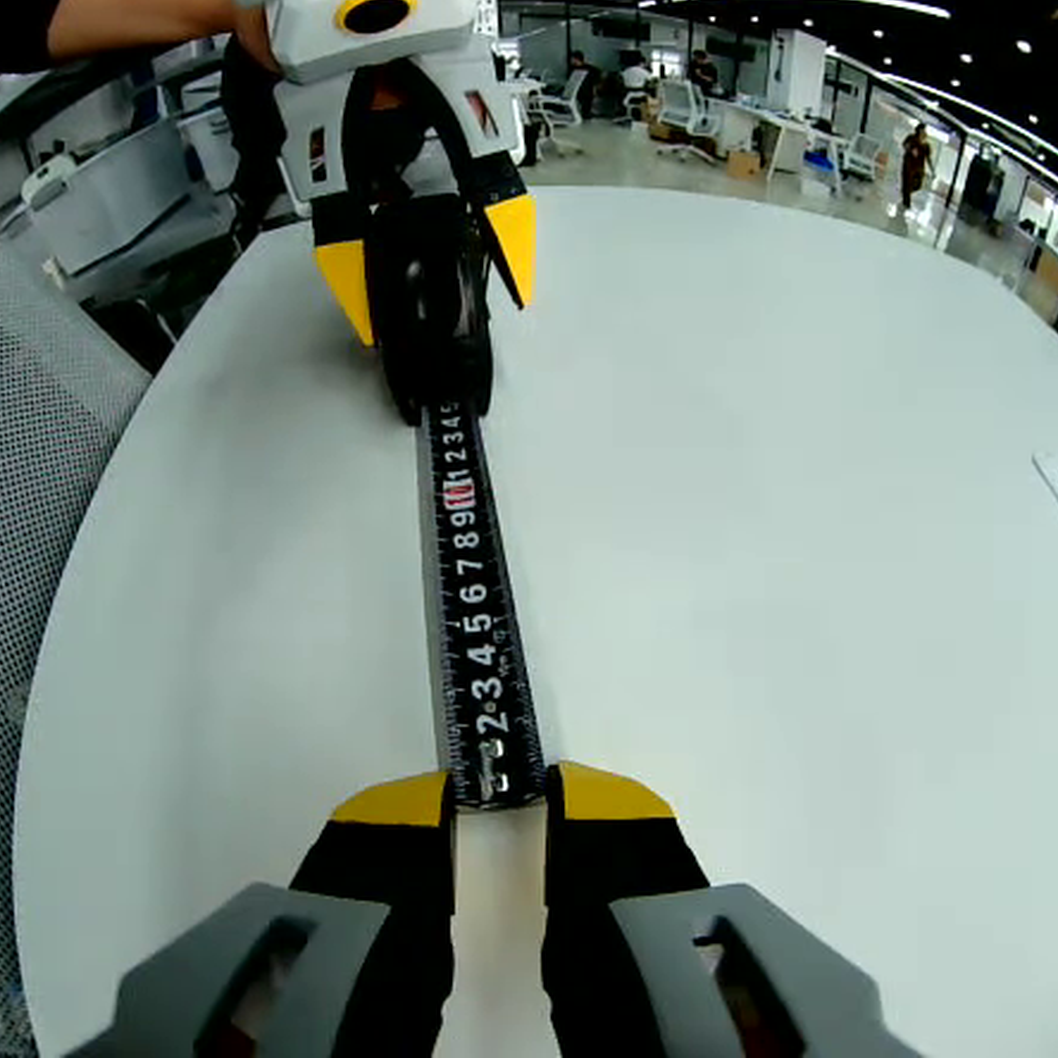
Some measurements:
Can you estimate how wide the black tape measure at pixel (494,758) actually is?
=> 0.9 inches
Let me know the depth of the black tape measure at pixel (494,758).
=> 4.3 inches
